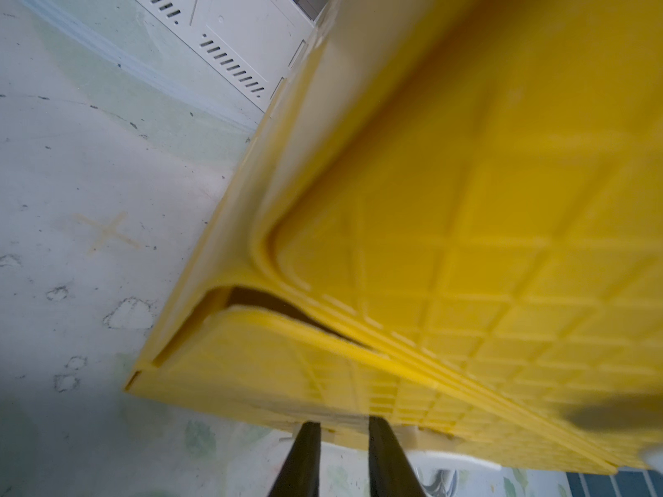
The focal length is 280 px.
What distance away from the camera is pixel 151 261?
0.569 feet

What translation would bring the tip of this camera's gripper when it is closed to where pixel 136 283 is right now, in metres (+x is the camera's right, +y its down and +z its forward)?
(-0.116, -0.037, 0.072)

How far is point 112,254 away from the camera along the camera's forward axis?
0.164 metres

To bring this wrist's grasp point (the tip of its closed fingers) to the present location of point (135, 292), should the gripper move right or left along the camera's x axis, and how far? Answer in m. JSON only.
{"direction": "left", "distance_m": 0.115}

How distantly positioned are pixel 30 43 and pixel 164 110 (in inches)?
2.77

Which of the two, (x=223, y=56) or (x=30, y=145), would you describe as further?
(x=223, y=56)

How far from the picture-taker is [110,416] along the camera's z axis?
0.134m

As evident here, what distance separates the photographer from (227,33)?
0.255 meters

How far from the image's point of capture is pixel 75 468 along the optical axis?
4.73 inches

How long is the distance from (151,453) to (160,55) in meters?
0.269

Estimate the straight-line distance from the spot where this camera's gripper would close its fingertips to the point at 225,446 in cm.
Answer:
10.2

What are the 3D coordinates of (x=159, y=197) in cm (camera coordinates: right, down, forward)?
(-11.4, -3.1, 19.3)

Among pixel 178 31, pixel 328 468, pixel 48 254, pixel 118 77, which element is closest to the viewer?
pixel 48 254

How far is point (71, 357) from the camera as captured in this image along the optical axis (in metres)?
0.135

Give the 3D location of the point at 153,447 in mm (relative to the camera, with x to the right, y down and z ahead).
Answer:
(-89, 93, 137)

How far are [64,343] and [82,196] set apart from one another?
0.078 metres

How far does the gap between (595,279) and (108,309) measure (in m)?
0.195

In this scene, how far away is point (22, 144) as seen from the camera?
0.161 meters

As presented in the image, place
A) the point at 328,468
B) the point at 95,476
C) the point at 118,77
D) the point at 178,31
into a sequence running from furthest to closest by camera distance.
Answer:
the point at 178,31 > the point at 118,77 > the point at 328,468 > the point at 95,476

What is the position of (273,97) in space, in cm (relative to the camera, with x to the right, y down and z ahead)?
(-5.6, -13.6, 28.2)

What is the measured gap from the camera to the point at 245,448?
0.160 metres

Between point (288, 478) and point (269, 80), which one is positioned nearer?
point (288, 478)

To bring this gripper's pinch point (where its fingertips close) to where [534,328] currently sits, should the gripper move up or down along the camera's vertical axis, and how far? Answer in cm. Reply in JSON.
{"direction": "up", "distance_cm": 4.3}

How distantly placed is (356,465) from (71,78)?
1.022 ft

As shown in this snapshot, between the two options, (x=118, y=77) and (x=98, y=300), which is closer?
(x=98, y=300)

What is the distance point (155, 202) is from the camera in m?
0.191

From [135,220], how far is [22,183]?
49mm
